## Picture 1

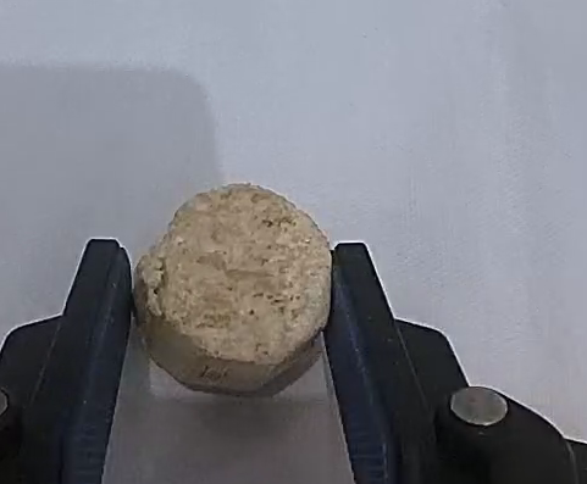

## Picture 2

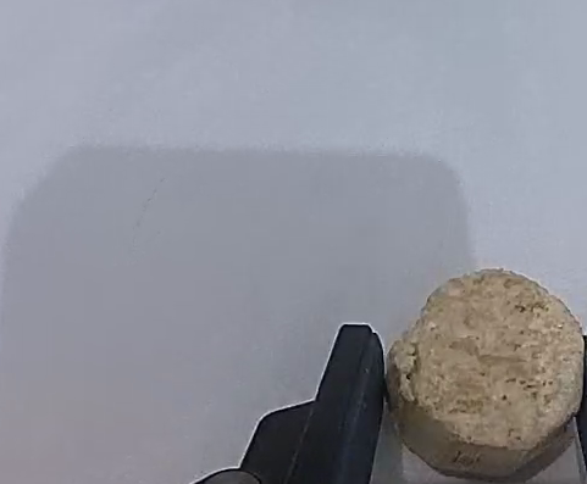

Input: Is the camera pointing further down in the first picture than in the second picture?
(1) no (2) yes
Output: 2
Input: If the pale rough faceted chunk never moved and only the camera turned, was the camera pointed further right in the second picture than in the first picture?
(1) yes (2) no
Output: 2
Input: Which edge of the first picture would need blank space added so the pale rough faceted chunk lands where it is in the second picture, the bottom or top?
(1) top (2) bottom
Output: 1
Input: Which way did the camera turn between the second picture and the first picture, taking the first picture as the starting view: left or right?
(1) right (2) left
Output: 2
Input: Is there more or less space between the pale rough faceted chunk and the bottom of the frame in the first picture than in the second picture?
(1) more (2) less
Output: 1
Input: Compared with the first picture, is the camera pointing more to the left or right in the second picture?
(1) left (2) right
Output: 1
